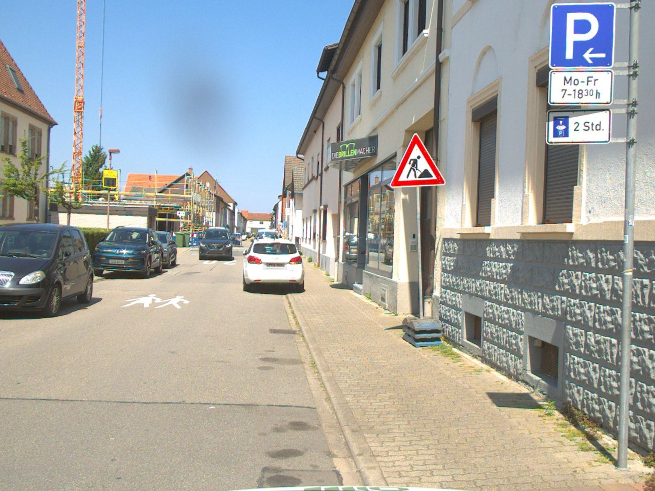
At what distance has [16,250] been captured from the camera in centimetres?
1338

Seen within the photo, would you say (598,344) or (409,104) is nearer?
(598,344)

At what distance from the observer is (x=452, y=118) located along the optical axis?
996 centimetres

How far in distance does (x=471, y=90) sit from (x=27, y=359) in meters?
6.60

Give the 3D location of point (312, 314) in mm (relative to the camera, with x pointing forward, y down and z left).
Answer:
(13933, 1376, 326)

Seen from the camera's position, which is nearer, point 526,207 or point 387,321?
point 526,207

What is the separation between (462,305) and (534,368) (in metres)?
2.38

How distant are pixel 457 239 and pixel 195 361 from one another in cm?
399

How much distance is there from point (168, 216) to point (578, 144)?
57.0 meters

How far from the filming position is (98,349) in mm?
8678

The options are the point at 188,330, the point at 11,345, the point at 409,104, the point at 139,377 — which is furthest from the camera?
the point at 409,104

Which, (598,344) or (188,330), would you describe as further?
(188,330)

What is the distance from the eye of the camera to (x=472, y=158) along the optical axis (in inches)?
356

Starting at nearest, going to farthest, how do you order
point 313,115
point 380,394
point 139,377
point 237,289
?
1. point 380,394
2. point 139,377
3. point 237,289
4. point 313,115

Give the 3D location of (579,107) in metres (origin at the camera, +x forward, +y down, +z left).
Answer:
(4.67, -0.93, -1.77)

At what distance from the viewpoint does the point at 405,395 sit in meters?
6.63

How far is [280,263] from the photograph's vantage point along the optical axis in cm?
1866

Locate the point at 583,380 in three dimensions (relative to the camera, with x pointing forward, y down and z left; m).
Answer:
(5.69, 1.11, -2.19)

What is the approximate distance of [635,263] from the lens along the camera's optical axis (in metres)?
4.44

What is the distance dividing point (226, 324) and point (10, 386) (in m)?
5.78

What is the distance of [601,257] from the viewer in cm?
541

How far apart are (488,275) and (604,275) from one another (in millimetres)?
2744

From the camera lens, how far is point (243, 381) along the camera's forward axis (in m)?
7.24
